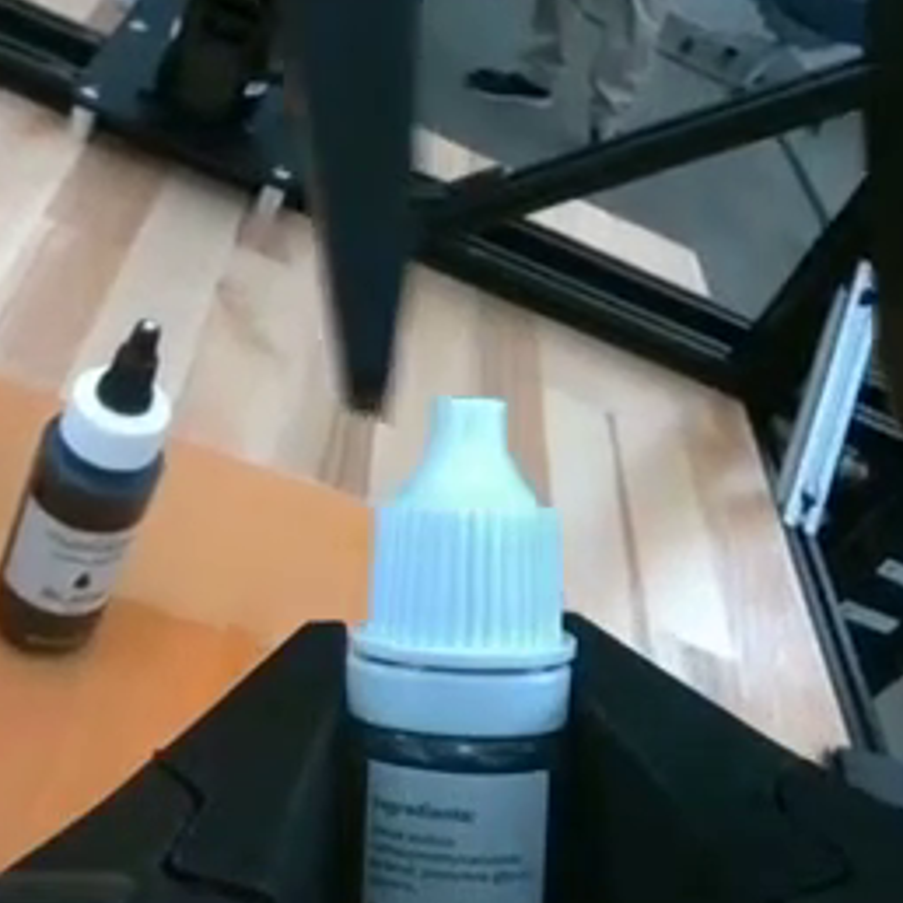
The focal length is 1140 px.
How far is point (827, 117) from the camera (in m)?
0.583
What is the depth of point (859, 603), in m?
0.771
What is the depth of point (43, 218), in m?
0.534
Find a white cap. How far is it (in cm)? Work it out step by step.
Pixel: (467, 565)
Endpoints: (376, 535), (558, 535)
Size in pixels = 558 - 376 = 182 px
True size ≈ 1.5 cm
Depth = focal length · true size / size in pixels = 1140 · 1.5 / 182 = 9.4 cm
